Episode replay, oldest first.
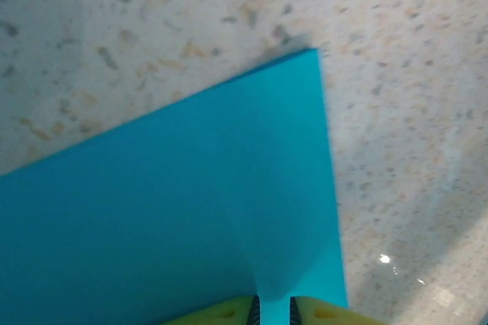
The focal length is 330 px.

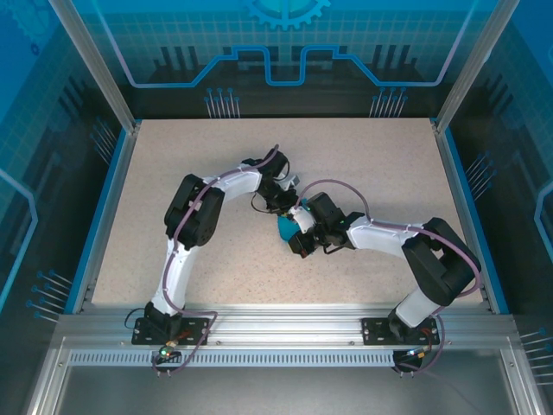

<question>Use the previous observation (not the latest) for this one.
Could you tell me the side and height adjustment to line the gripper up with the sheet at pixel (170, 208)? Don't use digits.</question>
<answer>Two centimetres to the left and four centimetres up.</answer>
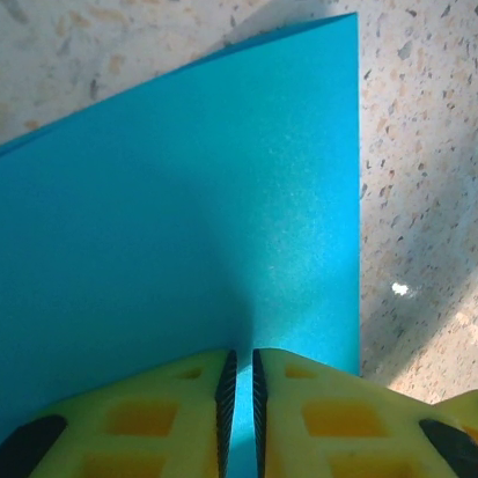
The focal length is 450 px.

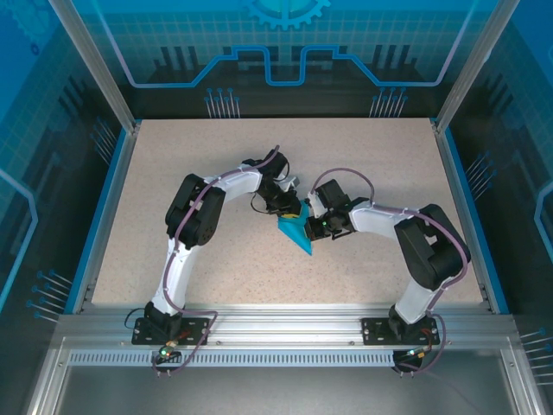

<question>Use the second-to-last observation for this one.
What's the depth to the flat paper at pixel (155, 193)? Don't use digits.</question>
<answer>Six centimetres.</answer>
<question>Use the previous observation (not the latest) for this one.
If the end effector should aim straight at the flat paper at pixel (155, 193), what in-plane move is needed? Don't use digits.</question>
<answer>One centimetre to the left and four centimetres up.</answer>
